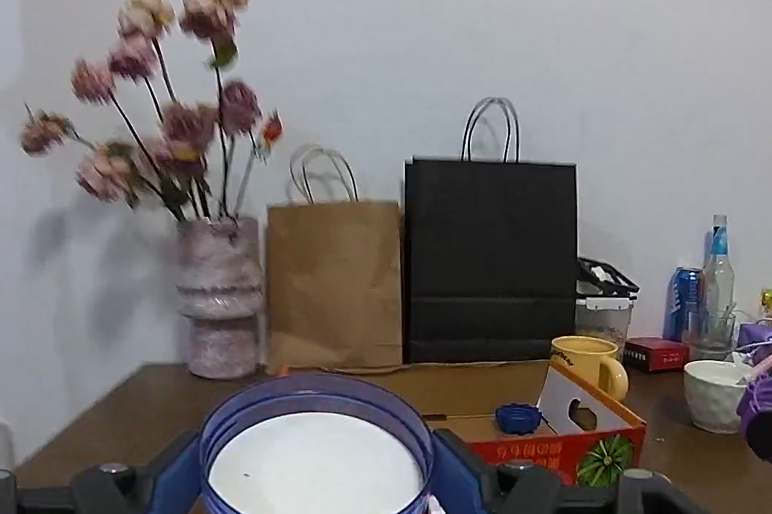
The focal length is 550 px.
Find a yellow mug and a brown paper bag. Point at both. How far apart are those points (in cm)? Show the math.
Yellow mug: pixel (592, 359), depth ≈ 64.3 cm
Brown paper bag: pixel (335, 292), depth ≈ 82.8 cm
Gap across the image ≈ 33.9 cm
Depth gap = 82.8 - 64.3 = 18.5 cm
Straight-line distance = √(gap across the image² + depth gap²) = √(33.9² + 18.5²) = 38.6 cm
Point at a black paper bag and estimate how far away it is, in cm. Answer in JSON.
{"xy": [490, 233], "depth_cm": 75.9}
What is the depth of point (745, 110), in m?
0.78
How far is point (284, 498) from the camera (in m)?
0.13
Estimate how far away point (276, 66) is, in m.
0.84
